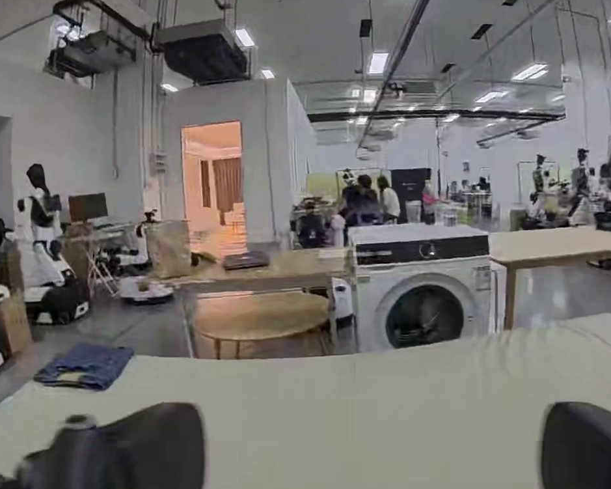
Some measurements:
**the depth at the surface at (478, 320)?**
147 centimetres

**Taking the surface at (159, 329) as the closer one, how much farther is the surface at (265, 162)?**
327 centimetres

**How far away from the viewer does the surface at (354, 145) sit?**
833 centimetres

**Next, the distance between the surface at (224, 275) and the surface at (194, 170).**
572 centimetres

